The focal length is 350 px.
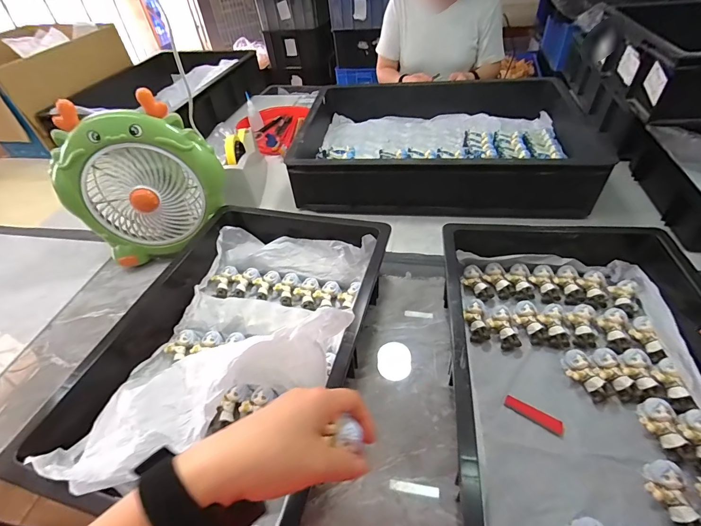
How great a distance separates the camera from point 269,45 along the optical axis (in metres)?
2.140

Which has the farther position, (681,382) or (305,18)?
(305,18)

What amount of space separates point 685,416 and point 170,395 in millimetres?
559

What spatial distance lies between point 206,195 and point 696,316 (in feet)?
2.415

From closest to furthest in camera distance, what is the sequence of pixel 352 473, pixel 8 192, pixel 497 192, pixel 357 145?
pixel 352 473 < pixel 497 192 < pixel 357 145 < pixel 8 192

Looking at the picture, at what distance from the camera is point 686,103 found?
0.559m

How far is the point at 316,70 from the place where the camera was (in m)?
2.160

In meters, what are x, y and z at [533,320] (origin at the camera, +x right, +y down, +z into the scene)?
(0.251, 0.079, 0.485)

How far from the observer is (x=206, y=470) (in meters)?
0.190

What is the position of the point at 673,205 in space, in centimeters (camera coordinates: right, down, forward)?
(50.4, -9.0, 55.1)

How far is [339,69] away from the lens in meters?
2.067

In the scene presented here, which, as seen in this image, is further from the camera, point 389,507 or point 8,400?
point 8,400

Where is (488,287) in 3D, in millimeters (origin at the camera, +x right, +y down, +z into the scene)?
(212, 37, 543)

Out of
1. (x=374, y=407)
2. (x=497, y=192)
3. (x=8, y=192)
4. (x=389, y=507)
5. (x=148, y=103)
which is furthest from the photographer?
(x=8, y=192)

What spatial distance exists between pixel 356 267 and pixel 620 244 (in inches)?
15.38

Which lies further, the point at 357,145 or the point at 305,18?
the point at 305,18

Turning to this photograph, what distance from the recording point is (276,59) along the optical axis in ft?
7.179

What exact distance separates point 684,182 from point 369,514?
0.639m

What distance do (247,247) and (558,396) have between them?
51.2 centimetres

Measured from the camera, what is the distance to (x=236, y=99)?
1.118 metres

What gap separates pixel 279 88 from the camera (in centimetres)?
166.1

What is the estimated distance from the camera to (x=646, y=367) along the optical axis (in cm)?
40.9

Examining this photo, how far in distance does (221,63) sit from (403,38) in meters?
0.602
